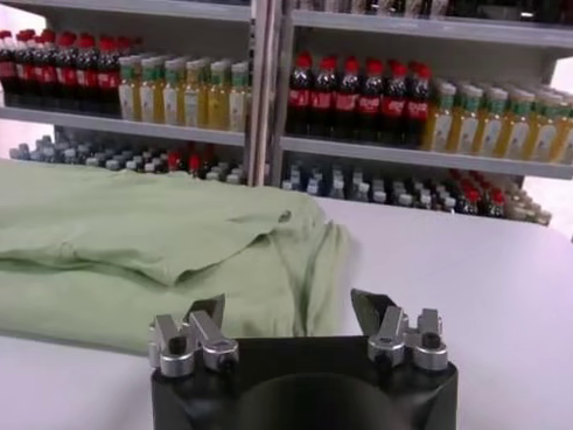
- What is the depth value of the spot at x=275, y=101?
- 115.0 centimeters
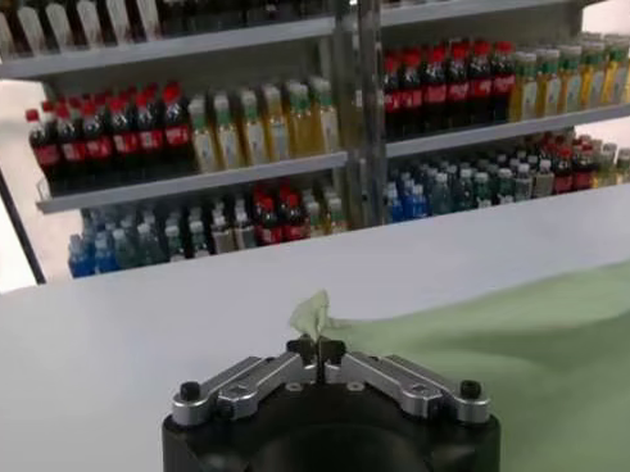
- What is the depth value of the spot at x=433, y=33?
- 147.5 centimeters
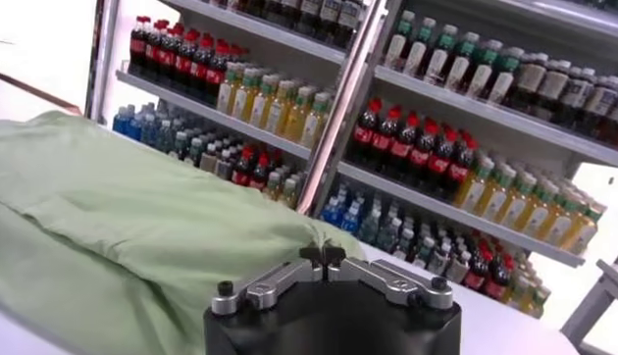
- What is the depth value of the spot at x=505, y=235?
- 108.5 centimeters
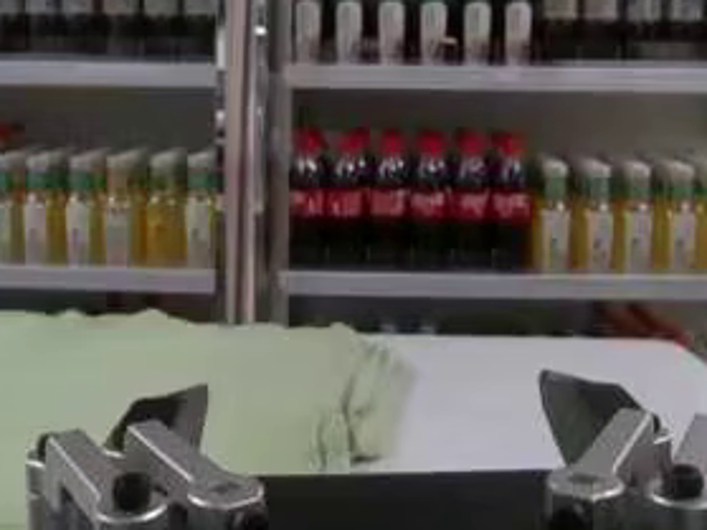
- What is the depth value of the spot at x=601, y=59?
- 143.2 centimeters
